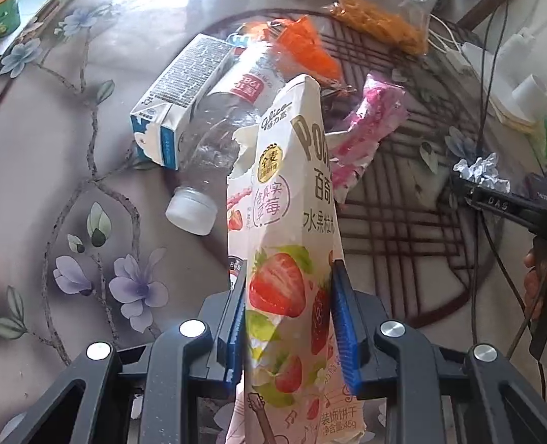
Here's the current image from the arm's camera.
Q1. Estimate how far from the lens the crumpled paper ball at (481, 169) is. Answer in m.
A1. It's about 0.280 m away.

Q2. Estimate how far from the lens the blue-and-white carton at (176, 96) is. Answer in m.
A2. It's about 0.201 m away.

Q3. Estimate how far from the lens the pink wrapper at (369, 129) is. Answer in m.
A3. It's about 0.260 m away.

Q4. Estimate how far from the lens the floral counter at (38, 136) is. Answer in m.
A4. It's about 0.215 m away.

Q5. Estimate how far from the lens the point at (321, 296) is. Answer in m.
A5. It's about 0.099 m away.

